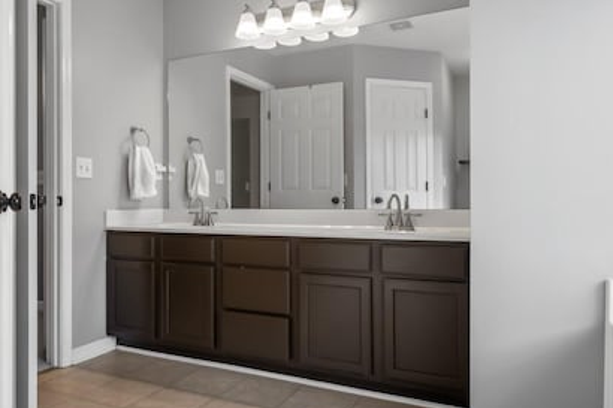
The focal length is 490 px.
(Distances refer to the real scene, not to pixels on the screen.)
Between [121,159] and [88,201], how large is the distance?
38 cm

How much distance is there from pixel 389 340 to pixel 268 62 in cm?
191

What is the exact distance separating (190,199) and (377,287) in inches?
63.9

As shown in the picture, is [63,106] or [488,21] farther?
[63,106]

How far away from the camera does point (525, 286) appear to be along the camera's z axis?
1798 millimetres

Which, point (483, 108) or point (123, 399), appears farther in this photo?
point (123, 399)

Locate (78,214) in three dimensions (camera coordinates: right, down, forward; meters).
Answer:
(-1.38, 0.06, 2.89)

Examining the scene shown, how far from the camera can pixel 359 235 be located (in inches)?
95.5

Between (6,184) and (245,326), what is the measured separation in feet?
5.48

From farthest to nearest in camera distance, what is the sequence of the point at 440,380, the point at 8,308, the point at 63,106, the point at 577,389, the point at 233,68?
the point at 233,68 > the point at 63,106 > the point at 440,380 > the point at 577,389 > the point at 8,308

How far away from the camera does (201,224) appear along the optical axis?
331 cm

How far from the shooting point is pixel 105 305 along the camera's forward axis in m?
3.11

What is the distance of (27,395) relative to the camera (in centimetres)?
166

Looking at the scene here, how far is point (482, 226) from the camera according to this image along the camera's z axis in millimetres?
1860

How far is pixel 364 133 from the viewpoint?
9.66 ft

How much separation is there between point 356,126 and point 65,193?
5.81 feet

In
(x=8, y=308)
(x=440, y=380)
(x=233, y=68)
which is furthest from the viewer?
(x=233, y=68)

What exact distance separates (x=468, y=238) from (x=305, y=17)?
5.49 feet

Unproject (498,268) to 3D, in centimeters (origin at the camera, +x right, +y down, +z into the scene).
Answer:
(70, 24, 184)

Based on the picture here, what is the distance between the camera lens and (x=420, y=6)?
2.80m

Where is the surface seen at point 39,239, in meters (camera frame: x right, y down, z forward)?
(-1.94, 0.26, 3.45)

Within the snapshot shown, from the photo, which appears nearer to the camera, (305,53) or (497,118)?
(497,118)

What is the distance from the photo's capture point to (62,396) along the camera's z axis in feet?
7.77
